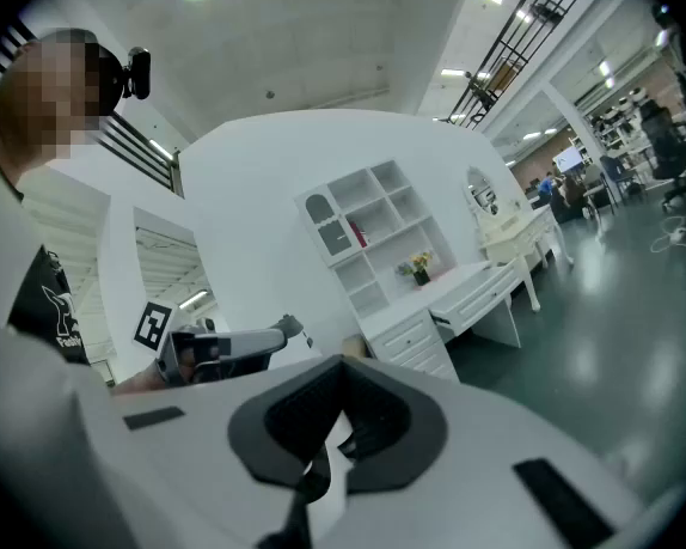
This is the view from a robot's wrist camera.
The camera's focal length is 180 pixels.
I need to know which is nearer the camera, the spot at (490, 342) or the spot at (302, 169). Answer in a sentence.
Depth-wise, of the spot at (490, 342) and the spot at (302, 169), the nearer is the spot at (490, 342).
Next: the spot at (324, 217) or the spot at (466, 130), which is closer to the camera? Answer in a sentence.
In this photo, of the spot at (324, 217) and the spot at (466, 130), the one closer to the camera is the spot at (324, 217).
What's the straight distance from the spot at (302, 169) over to the spot at (215, 281) (metres)? Answer in a sentence.
The 3D distance between the spot at (302, 169) and the spot at (215, 281) comes to 1.45m.
What's the camera depth reading for the spot at (483, 230) (metres)? Answer in a sentence.
The distance between the lens and the spot at (483, 230) is 1.58m.
I'd like the distance from the camera to the spot at (215, 281). (in metres) Tell me briefly.
The camera is separated from the spot at (215, 281) by 1.60m.
How far apart, point to point, are the spot at (483, 230) and the spot at (466, 130) (metres)? Answer in a sentence.
The distance of the spot at (483, 230) from the spot at (466, 130) is about 1.58m.
Tell me the distance from the viewpoint to the spot at (317, 206). (in metres) Tell me briefly.
The spot at (317, 206) lies at roughly 1.40m from the camera.
